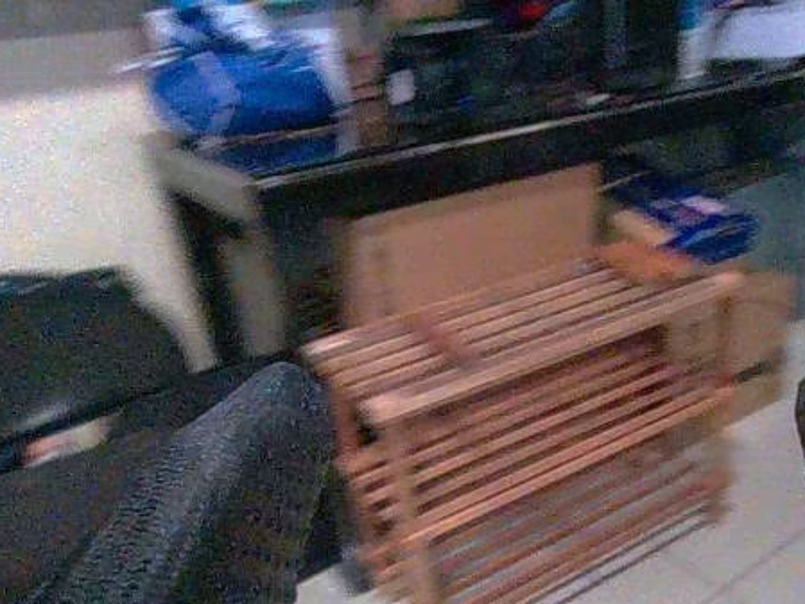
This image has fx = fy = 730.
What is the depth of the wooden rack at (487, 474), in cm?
106.2
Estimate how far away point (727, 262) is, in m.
1.301
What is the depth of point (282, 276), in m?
0.933
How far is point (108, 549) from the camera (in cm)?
6.3
